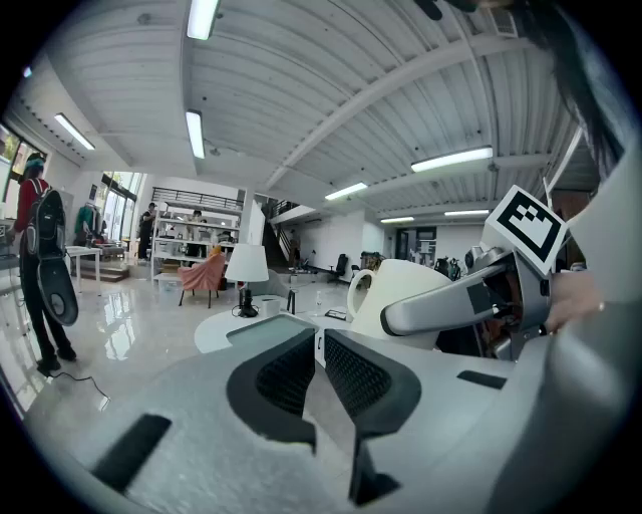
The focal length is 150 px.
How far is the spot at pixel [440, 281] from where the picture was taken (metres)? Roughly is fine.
About 0.1 m.
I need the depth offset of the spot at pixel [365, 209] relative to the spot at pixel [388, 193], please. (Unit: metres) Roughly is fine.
About 1.2 m.
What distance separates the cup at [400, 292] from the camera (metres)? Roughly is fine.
About 0.1 m.
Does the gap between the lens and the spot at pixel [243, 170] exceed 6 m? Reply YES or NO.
NO.
